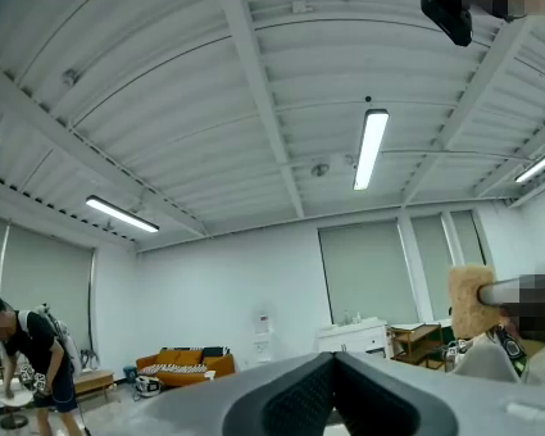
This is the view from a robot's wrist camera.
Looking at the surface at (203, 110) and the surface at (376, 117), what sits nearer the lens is the surface at (376, 117).
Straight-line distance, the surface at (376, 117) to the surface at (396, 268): 262 centimeters.
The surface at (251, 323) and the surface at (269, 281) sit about 79 centimeters from each other.
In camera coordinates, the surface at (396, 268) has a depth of 281 centimeters.
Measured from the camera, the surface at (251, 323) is 304 centimeters away.
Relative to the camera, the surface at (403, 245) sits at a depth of 292 centimeters.
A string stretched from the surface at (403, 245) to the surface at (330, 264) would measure 141 centimeters.
